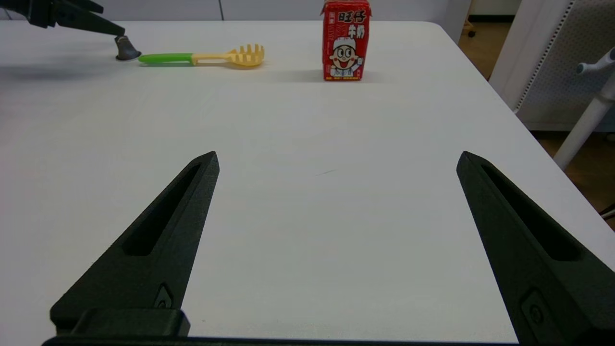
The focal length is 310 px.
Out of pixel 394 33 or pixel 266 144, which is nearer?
pixel 266 144

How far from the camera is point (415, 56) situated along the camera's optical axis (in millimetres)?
516

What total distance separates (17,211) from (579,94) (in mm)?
1889

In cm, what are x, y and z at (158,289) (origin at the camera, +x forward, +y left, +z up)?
(7.6, 3.0, -2.7)

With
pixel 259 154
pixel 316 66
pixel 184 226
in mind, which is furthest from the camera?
pixel 316 66

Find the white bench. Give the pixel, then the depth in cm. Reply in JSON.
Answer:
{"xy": [308, 202], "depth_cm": 28.2}

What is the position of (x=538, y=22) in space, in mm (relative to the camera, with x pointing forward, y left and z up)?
(1156, -1025, 637)

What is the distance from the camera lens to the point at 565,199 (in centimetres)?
27.9

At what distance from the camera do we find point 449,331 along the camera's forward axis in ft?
0.641

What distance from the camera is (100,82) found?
46.7 centimetres

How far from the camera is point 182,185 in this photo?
0.110 m

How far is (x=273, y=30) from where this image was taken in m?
0.615

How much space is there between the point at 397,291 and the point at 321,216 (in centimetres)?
8.7

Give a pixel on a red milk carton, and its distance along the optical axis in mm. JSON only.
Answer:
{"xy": [346, 41], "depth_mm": 406}

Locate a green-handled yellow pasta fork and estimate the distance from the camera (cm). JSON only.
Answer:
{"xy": [206, 57], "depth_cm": 49.3}

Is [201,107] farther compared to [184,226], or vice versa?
[201,107]

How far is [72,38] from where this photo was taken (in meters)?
0.612

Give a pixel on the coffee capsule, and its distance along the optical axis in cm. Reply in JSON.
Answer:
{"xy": [127, 49], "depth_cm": 51.2}

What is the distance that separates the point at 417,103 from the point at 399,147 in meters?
0.107

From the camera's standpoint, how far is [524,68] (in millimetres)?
1253
